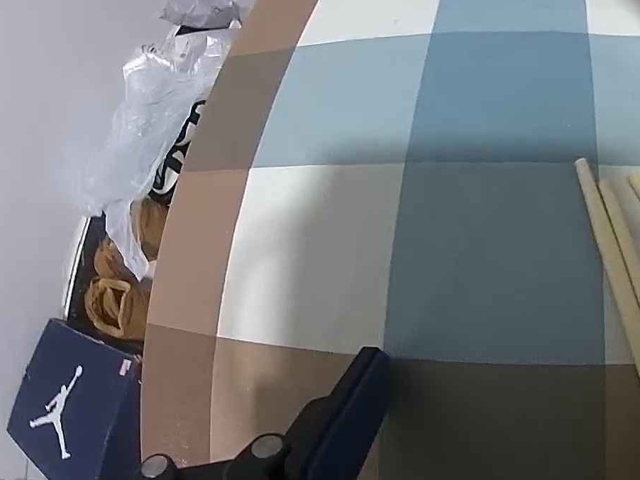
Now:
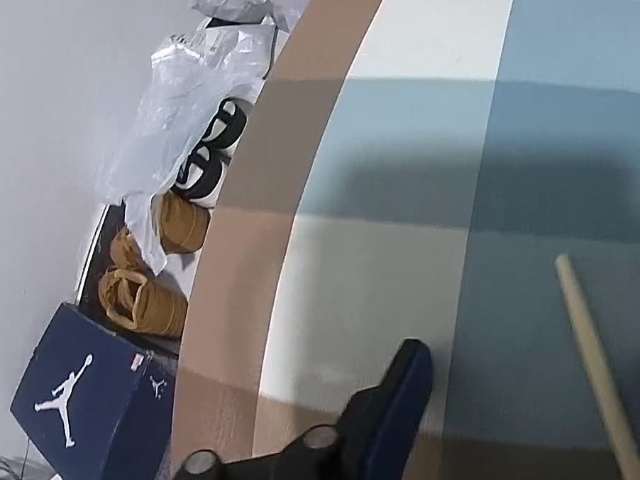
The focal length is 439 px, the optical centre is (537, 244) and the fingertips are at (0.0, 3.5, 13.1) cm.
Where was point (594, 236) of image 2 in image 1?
[527, 159]
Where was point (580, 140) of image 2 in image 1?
[510, 77]
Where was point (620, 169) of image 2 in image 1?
[549, 98]
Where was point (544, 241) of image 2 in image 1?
[479, 165]
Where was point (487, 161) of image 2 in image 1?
[421, 103]
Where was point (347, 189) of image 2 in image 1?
[295, 143]
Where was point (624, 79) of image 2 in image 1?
[553, 22]
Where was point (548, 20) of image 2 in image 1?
out of view
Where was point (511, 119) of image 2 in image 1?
[445, 66]
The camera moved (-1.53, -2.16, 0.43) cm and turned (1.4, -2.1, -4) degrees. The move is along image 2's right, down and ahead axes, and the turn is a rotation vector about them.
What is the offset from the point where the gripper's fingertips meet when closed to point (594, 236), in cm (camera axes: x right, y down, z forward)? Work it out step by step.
Same point in image 1: (527, 159)
Lens distortion: small
Corrected for the turn = (527, 159) rotated by (-1.4, 2.1, 4) degrees = (549, 170)
Disparity in y = 170 - 236 = -66 px
Pixels from centre = 170 - 244 = -74 px
Depth = (focal length · move down - pixels from centre · move ahead) / disparity = (439 · (-2.16) - (-74) · 0.43) / (-66) = (-948.24 - (-31.82)) / (-66) = -916.42 / (-66) = 13.9 cm
Right of the camera = (x - centre x) · depth / focal length = (594 - 537) · 13.9 / 439 = 1.8 cm
Down from the camera = (y - centre y) · depth / focal length = (236 - 244) · 13.9 / 439 = -0.3 cm
From the fingertips = (right, down, depth) - fingertips = (1.8, -0.3, 13.9) - (0.0, 3.5, 13.1) = (1.8, -3.8, 0.8) cm
Between the fingers? no
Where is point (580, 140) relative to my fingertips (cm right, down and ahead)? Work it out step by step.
Same point in image 1: (510, 77)
Lens distortion: too large to triangulate
Estimated depth ≈ 14.9 cm
Right of the camera = (x - centre x) · depth / focal length = (580 - 537) · 14.9 / 439 = 1.5 cm
Down from the camera = (y - centre y) · depth / focal length = (140 - 244) · 14.9 / 439 = -3.5 cm
From the fingertips = (right, down, depth) - fingertips = (1.5, -3.5, 14.9) - (0.0, 3.5, 13.1) = (1.5, -7.0, 1.8) cm
Between the fingers? no
